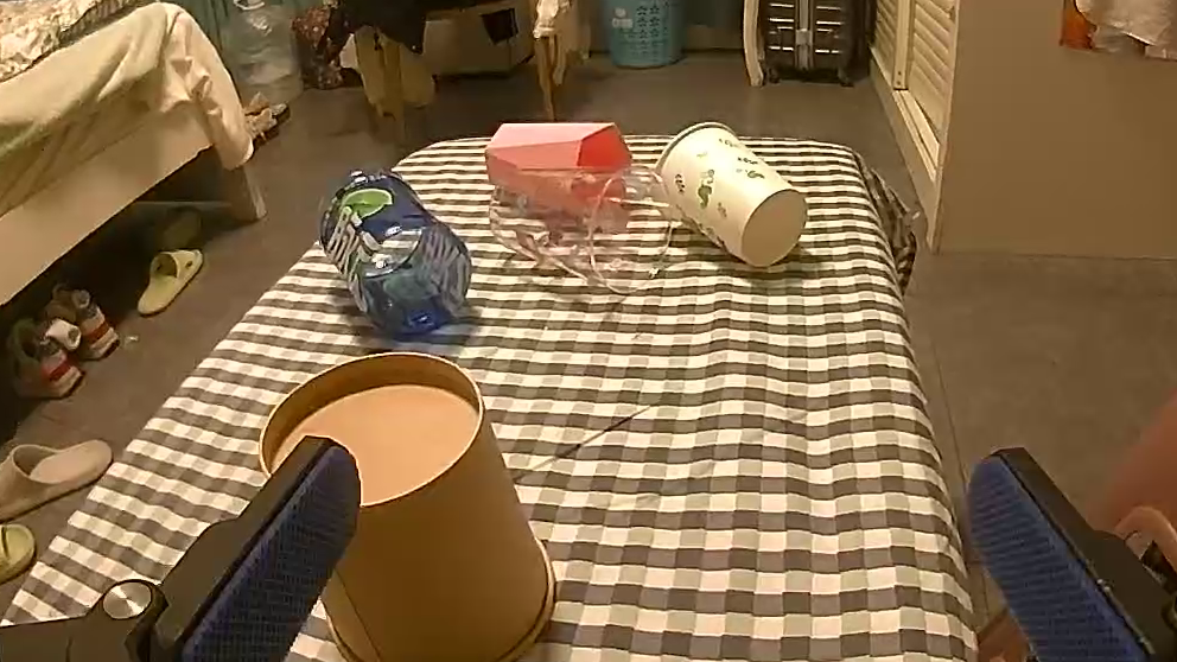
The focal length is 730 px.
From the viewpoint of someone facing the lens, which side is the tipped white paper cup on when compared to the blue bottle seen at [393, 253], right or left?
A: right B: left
B
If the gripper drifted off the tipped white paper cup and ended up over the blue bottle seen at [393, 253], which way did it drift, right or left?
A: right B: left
B
